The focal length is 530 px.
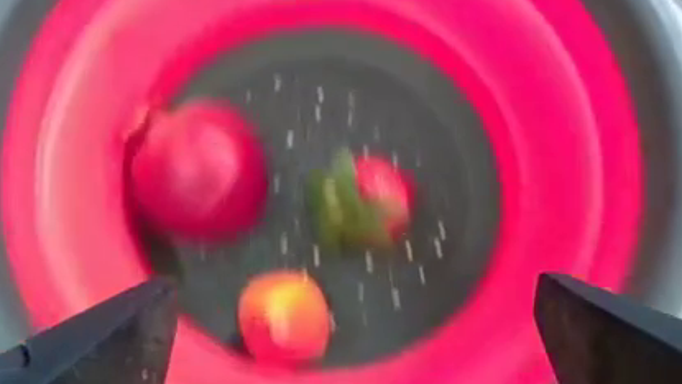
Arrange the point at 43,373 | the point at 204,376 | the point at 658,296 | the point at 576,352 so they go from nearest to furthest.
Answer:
the point at 43,373 < the point at 576,352 < the point at 658,296 < the point at 204,376

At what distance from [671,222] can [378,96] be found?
118 millimetres

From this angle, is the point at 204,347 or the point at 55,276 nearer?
the point at 55,276

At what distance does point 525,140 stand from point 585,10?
0.04m

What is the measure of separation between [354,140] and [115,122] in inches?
3.58

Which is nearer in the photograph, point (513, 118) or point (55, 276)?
point (55, 276)

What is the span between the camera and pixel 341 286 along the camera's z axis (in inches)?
7.94

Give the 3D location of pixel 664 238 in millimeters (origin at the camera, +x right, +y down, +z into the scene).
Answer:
(82, 12, 138)

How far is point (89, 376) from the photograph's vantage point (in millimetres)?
70

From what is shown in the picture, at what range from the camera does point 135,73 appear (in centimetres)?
18.7

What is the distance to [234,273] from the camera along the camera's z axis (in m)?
0.20

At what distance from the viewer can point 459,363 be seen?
0.16 meters

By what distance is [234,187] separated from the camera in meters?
0.18

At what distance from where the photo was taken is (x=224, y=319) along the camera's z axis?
0.19 m

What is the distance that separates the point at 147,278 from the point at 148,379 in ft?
0.32

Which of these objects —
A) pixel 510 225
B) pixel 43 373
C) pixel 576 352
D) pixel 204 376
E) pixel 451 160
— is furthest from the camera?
pixel 451 160

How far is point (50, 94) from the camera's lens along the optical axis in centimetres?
16.2

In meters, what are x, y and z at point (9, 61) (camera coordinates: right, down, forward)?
(-0.094, -0.037, 0.147)

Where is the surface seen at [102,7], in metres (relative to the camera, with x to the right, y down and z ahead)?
(-0.076, -0.059, 0.169)

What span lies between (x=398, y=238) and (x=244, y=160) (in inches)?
2.42

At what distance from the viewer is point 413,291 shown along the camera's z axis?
0.20 meters

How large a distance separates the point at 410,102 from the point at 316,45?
1.77 inches

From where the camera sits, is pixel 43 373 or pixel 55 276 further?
pixel 55 276
